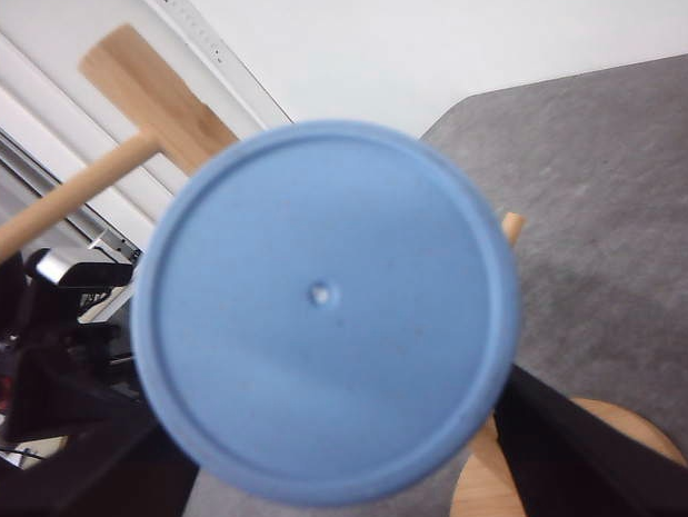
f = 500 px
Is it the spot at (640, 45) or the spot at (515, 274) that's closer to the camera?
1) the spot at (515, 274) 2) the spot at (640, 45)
1
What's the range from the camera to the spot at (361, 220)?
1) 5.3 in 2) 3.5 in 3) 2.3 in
2
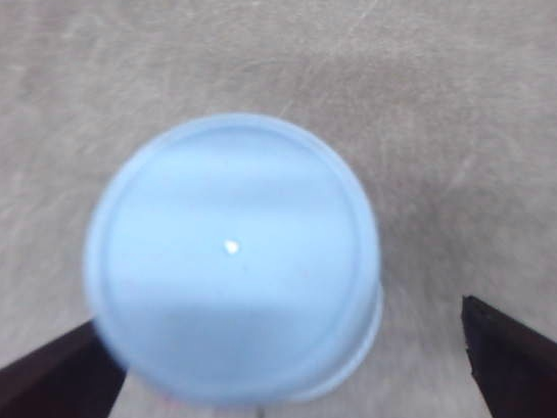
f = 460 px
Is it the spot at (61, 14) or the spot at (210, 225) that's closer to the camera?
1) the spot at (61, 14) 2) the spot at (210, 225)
2
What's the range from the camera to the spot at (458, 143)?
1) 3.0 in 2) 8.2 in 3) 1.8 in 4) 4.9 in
2
